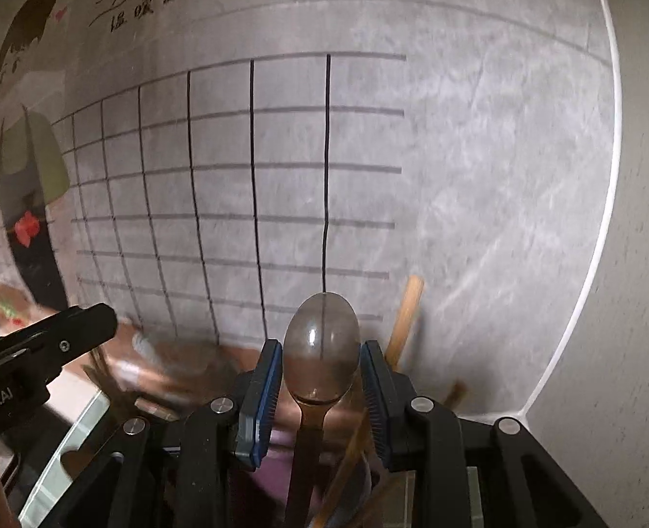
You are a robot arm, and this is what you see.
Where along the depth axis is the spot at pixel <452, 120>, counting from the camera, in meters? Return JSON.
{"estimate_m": 0.129}
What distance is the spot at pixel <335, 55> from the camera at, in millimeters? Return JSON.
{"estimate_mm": 124}
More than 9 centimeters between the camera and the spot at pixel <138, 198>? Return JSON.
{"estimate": true}
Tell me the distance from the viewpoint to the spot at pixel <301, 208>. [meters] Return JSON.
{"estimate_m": 0.162}
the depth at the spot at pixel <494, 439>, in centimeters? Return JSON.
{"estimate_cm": 5.9}
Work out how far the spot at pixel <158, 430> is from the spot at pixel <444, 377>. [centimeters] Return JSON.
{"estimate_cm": 19.4}
